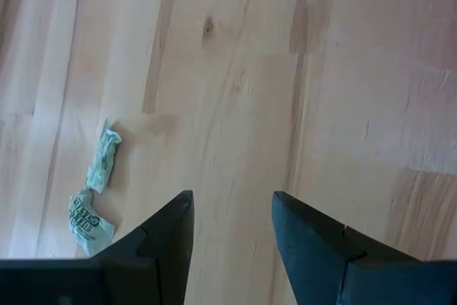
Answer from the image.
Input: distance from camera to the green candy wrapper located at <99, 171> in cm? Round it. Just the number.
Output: 22
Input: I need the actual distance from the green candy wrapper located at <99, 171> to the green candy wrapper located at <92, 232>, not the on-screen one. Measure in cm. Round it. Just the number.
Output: 5
